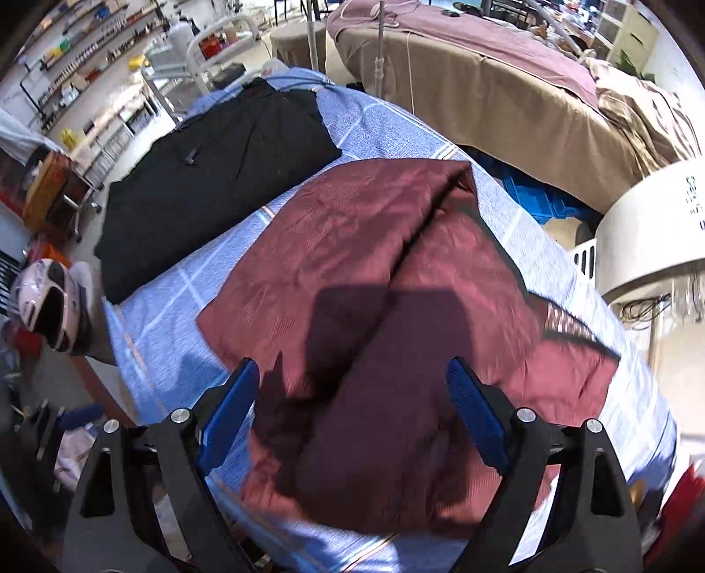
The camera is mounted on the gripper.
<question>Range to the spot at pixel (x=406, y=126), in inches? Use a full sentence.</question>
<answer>The camera is separated from the spot at pixel (x=406, y=126) by 15.7in.</answer>
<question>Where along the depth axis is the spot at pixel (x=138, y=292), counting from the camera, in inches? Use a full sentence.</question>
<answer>In camera coordinates, the spot at pixel (x=138, y=292) has a depth of 14.0in.</answer>
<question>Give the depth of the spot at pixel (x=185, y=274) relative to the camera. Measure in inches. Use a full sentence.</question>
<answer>The spot at pixel (x=185, y=274) sits 14.3in from the camera.</answer>
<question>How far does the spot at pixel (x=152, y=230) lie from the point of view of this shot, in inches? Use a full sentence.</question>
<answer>Along the camera's viewing axis, the spot at pixel (x=152, y=230) is 13.3in out.</answer>
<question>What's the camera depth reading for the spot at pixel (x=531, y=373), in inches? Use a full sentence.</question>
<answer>The spot at pixel (x=531, y=373) has a depth from the camera of 10.0in.</answer>
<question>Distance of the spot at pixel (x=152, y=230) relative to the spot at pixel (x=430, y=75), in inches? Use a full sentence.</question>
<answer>The spot at pixel (x=430, y=75) and the spot at pixel (x=152, y=230) sit about 38.2in from each other.</answer>
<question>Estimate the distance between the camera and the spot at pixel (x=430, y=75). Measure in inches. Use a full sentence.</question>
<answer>The spot at pixel (x=430, y=75) appears at a camera distance of 28.4in.</answer>
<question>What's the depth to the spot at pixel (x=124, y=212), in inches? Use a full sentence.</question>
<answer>The depth at the spot at pixel (x=124, y=212) is 14.0in.</answer>
